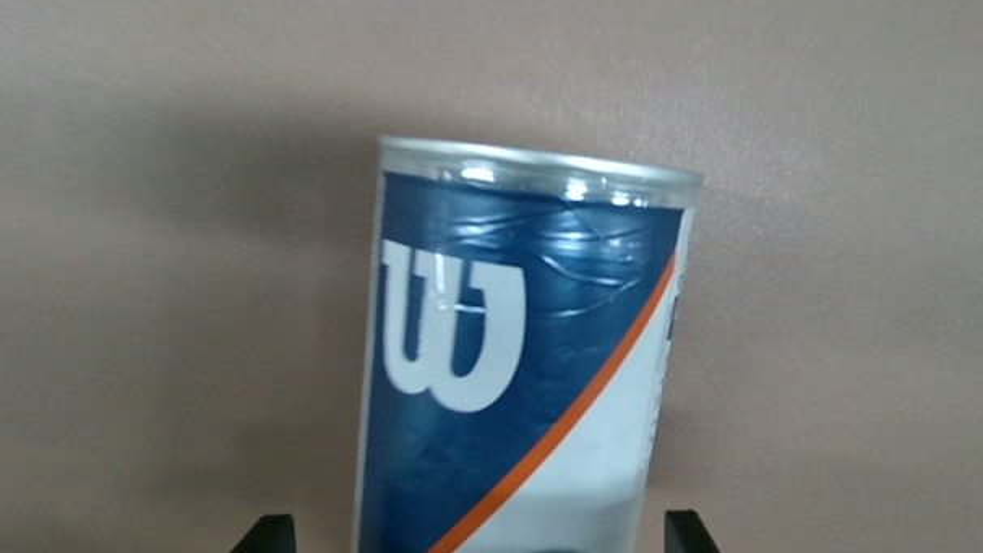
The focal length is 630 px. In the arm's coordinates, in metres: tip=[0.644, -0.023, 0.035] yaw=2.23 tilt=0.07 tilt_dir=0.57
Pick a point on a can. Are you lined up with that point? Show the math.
Can: pixel (527, 268)
Spot straight below the gripper: (481, 524)
Offset right in the image: about 0.012 m
Offset up in the image: about 0.073 m
Image right, in the arm's axes = (cos(yaw), sin(yaw)) = (cos(2.23), sin(2.23)) = (-0.612, 0.790)
Image up, in the arm's axes = (-sin(yaw), cos(yaw)) = (-0.790, -0.612)
Move = offset right * image right + offset up * image up = 0.012 * (-0.612, 0.790) + 0.073 * (-0.790, -0.612) = (-0.065, -0.035) m
Target = tip + move = (0.644, -0.023) + (-0.065, -0.035) = (0.579, -0.058) m
Length of the move = sqrt((-0.065)^2 + (-0.035)^2) = 0.074 m
Lined up (within 0.02 m)? 0.074 >= 0.02, so no
